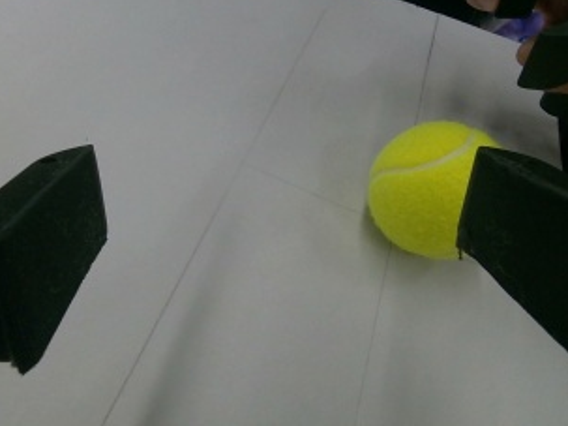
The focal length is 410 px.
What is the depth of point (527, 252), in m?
0.070
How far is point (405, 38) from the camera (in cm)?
34.1
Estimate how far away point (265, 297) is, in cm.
19.1
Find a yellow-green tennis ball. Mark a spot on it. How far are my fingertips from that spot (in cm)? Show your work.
Where the fingertips would meet: at (274, 183), depth ~ 10.8 cm
Yellow-green tennis ball: at (420, 171), depth ~ 18.0 cm
Ahead = object depth - fingertip depth = 18.0 - 10.8 = 7.2 cm
Right of the fingertips ~ 6.8 cm
Down from the fingertips ~ -0.8 cm
Straight-line distance = sqrt(ahead**2 + right**2 + down**2) = sqrt(7.2**2 + 6.8**2 + (-0.8)**2) = 9.9 cm
